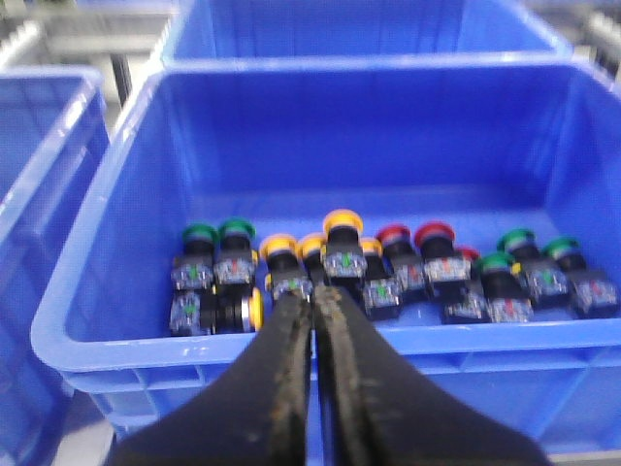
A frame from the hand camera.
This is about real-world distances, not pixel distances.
Compute the norm of the vector from the spot at (325, 363) to the spot at (308, 159). Answer: About 437 mm.
Between the spot at (249, 39) and the spot at (515, 404), how far is it? Answer: About 658 mm.
Need to know the nearer one: the spot at (325, 363) or the spot at (360, 376). Answer: The spot at (360, 376).
the spot at (257, 216) further from lens than the spot at (249, 39) Answer: No.
How much distance separates the camera from the spot at (515, 404)? Answer: About 288 mm.
